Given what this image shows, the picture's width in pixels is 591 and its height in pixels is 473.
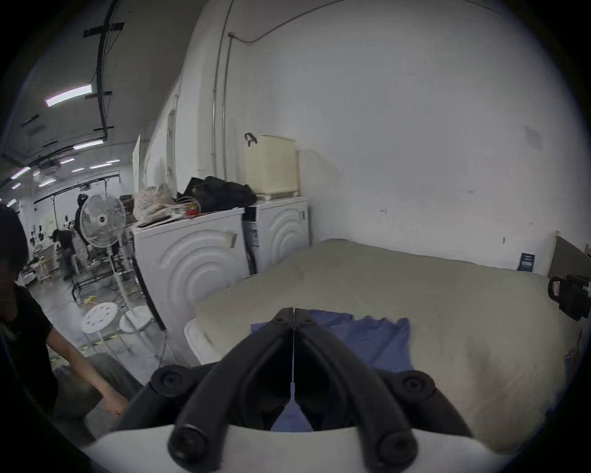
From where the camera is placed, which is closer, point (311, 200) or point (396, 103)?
point (396, 103)

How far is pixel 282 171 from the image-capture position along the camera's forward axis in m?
1.305

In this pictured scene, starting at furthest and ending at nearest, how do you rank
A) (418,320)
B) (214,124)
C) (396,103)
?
(214,124) > (396,103) > (418,320)

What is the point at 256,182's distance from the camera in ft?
4.169

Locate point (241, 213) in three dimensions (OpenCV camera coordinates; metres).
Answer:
(-0.288, -0.128, 0.896)

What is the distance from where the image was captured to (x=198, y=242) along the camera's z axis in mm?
709

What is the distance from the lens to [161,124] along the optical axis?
1.872 m

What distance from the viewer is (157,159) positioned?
6.683ft

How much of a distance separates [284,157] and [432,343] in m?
1.441

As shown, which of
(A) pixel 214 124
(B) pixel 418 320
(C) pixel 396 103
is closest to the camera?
(B) pixel 418 320

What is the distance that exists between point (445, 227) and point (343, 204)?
804mm

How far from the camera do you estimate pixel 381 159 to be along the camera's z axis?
1.075 m

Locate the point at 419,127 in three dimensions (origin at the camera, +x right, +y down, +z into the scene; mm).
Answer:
(836, -741, 830)

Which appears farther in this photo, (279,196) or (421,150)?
(279,196)

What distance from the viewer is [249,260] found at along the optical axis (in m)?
1.041

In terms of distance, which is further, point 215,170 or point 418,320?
point 215,170

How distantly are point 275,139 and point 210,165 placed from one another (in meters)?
0.770

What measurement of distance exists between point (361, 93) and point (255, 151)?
3.125ft

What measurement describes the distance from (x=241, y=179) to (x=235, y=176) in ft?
0.255

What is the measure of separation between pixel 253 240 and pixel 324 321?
659 mm

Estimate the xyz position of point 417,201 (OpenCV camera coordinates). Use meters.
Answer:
(0.832, -0.248, 0.997)

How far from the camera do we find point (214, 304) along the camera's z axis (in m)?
0.638

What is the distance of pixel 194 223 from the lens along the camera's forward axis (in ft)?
2.231
